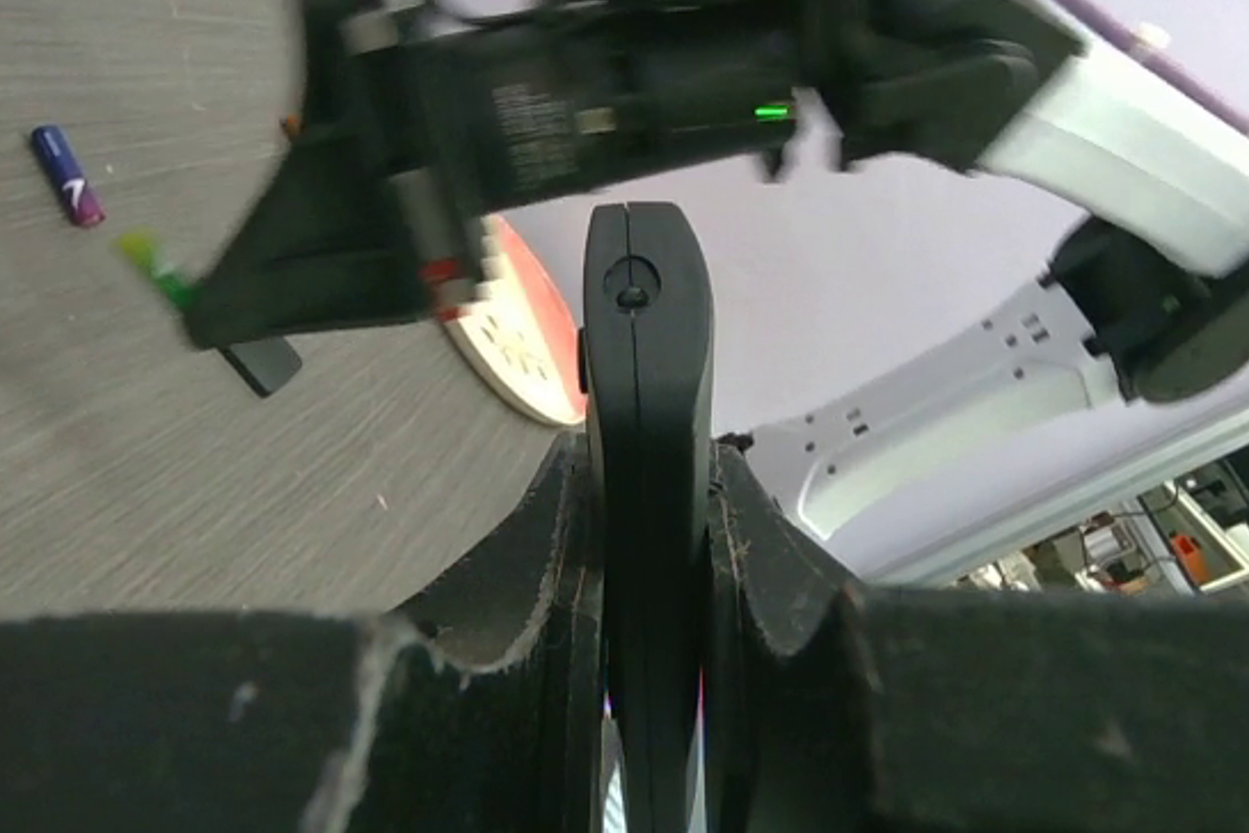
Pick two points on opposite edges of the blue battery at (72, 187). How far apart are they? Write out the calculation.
True size ≈ 4.4 cm
Edge pixels: (41, 127), (92, 225)
Size in the image = sqrt((92 - 41)^2 + (225 - 127)^2) = 110 px
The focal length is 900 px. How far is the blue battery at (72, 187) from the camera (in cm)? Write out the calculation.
Distance = focal length * true size / size in the image = 900 * 4.4 / 110 = 36.0 cm
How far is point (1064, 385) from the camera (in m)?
0.453
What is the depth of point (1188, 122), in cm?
34.0
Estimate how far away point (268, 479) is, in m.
0.384
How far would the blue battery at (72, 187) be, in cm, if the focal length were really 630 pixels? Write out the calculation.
Distance = focal length * true size / size in the image = 630 * 4.4 / 110 = 25.2 cm
